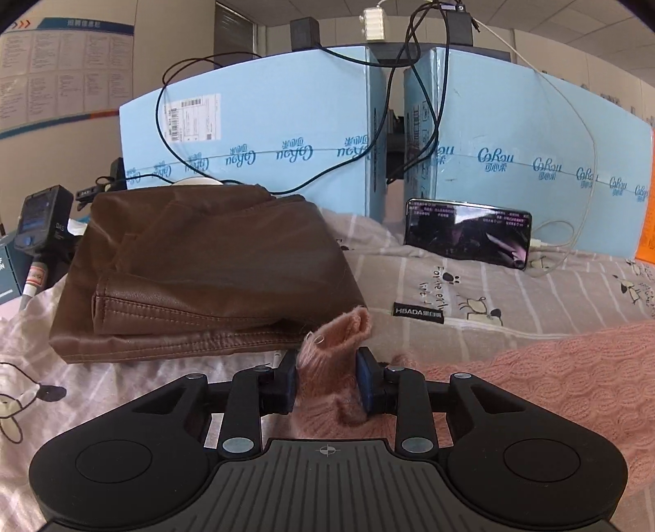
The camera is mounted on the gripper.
Compute the depth of point (178,195) in camera coordinates. Approximately 29.8cm.
What's the camera depth reading for point (491,281)? Close to 30.1cm.
Could you estimate how far point (477,211) is from the camera? Looks like 32.6cm.
Now determine: point (317,240) or point (102,190), which is farther from the camera? Point (102,190).
Estimate the distance from the camera to point (457,50). Depth: 26.5cm.
If you measured straight from point (457,50) to point (477,211) with a ruler, what would you get? roughly 20.5cm
